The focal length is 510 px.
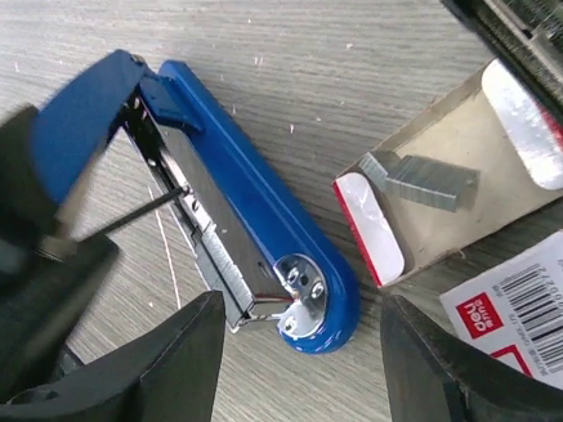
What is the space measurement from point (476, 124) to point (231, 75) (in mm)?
113

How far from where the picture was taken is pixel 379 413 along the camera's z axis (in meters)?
0.166

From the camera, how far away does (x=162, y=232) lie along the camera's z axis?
256 millimetres

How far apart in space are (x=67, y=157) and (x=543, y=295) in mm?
136

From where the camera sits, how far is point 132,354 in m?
0.097

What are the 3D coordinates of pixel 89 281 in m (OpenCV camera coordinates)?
(-0.045, 0.017, 0.120)

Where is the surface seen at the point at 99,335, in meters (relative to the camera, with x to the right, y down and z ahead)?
(-0.109, 0.075, 0.304)

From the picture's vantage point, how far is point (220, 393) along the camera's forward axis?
0.225 m

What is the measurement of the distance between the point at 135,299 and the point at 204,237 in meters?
0.117

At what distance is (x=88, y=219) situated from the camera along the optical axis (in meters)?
0.312

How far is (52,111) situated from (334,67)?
9.4cm

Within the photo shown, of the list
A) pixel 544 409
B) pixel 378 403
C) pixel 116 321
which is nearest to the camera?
pixel 544 409

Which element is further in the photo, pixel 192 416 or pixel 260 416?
pixel 260 416

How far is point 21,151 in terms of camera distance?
14.5 centimetres

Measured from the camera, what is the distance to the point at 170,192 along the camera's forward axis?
188 millimetres

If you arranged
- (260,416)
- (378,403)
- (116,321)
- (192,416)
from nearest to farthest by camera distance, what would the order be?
(192,416) < (378,403) < (260,416) < (116,321)

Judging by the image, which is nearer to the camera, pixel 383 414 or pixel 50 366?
pixel 50 366

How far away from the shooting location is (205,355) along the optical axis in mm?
123

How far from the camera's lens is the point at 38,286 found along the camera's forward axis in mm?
109

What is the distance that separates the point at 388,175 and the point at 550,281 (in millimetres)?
53

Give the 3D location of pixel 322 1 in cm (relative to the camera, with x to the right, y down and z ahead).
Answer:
(1.5, -7.4, 18.4)

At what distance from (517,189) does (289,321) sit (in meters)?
0.086
